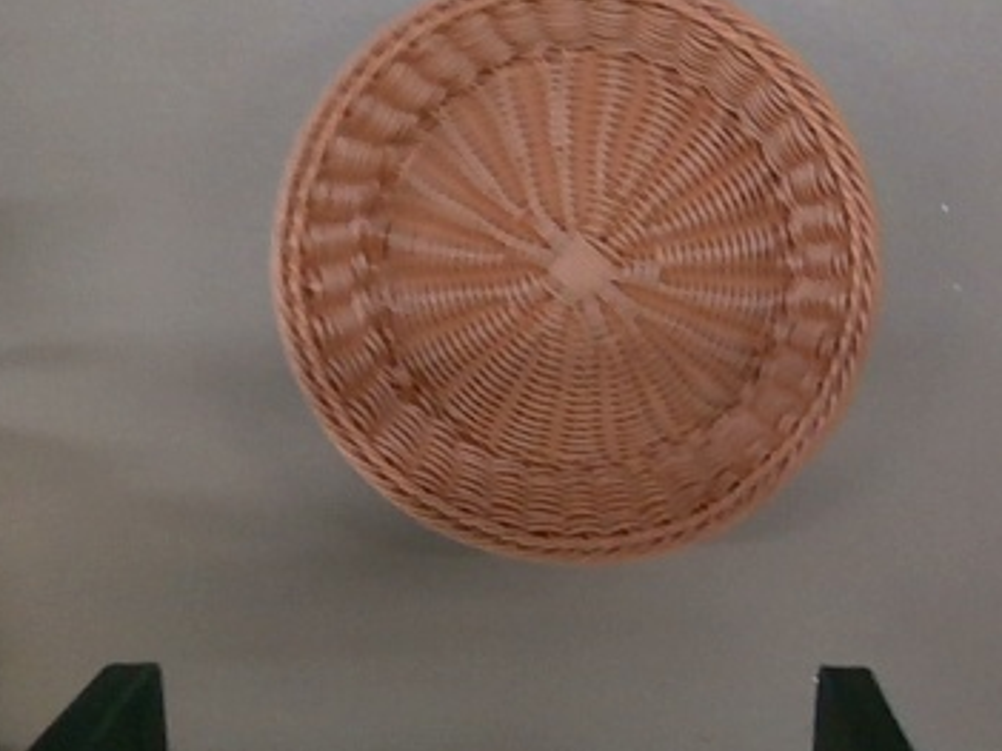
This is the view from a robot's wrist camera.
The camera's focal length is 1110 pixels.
From where this photo was taken, how far away is the basket located at [578, 264]? [millimeters]
The z-distance from the camera to the basket located at [578, 264] is 576 millimetres.
Could a parallel gripper set to 670 millimetres close around the basket located at [578, 264]?
yes
